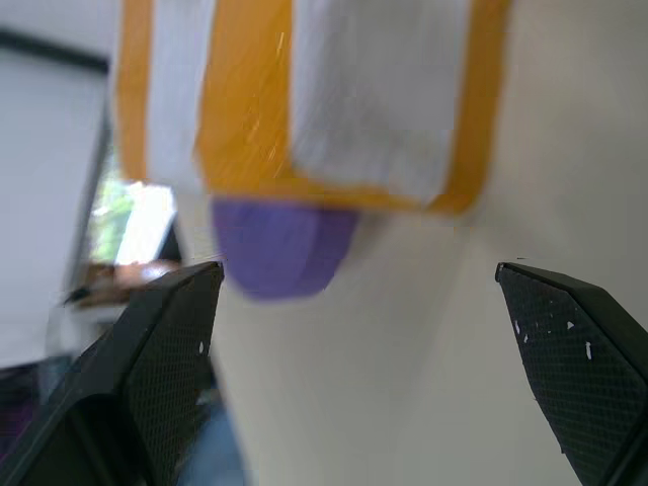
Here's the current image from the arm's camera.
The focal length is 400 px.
- Does the surface at (598,338) or the surface at (433,183) sit farther from the camera?
= surface at (433,183)
- Does the surface at (613,427) or the surface at (458,217) sit farther from the camera?
= surface at (458,217)
- Does the surface at (144,49) or the surface at (153,360) sit farther from the camera?
= surface at (144,49)
- Can you estimate how far the surface at (455,138) is from the surface at (458,217)? In inches, please. Number only.
= 1.3
- The surface at (455,138) is how far from the camera? In inches, please. Number only.
= 5.8
- Checking: how far is the surface at (153,360) from the surface at (613,427)? In inches, please. Number only.
= 2.9
